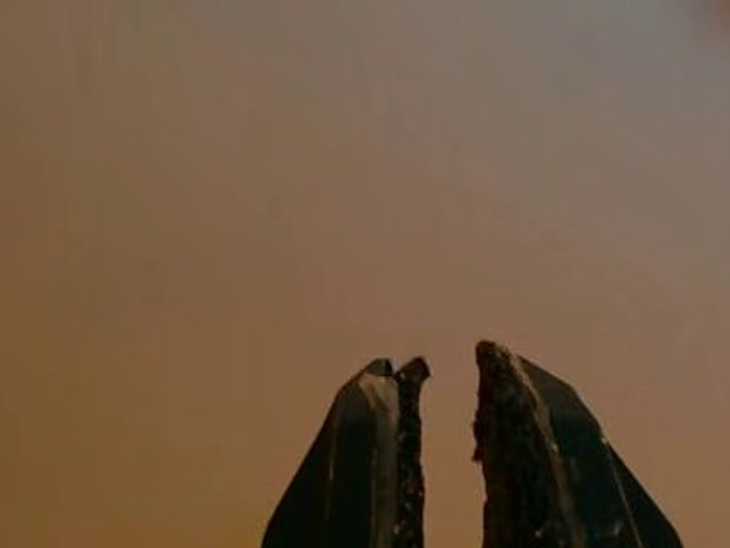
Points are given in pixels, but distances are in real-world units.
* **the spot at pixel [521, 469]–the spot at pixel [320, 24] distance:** 0.149 m.
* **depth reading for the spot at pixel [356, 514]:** 0.074 m.
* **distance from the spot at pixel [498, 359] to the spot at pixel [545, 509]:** 0.032 m.
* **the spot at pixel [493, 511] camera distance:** 0.091 m.
